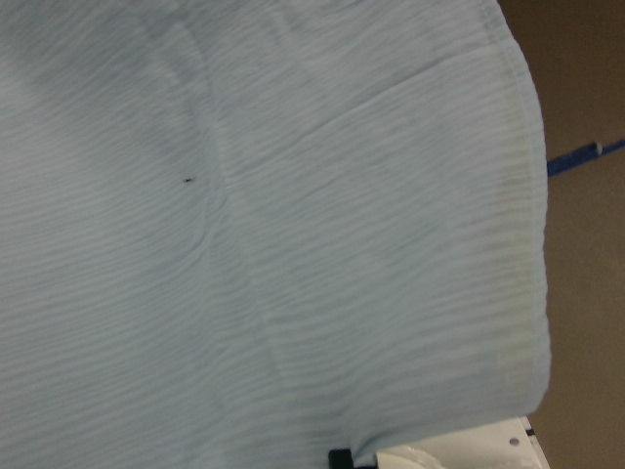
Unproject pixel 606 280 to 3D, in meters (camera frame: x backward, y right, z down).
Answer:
(-0.274, 0.178, 0.029)

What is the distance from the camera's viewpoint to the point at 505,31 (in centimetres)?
24.9

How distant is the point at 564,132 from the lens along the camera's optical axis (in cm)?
25.8

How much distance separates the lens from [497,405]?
0.719ft

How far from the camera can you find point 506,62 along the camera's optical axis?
0.828ft

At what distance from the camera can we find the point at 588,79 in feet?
0.823

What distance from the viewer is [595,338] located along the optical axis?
0.884 ft

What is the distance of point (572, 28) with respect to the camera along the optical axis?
0.245 meters

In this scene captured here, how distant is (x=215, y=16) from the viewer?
25.9cm

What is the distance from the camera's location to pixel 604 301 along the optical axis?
27.5cm
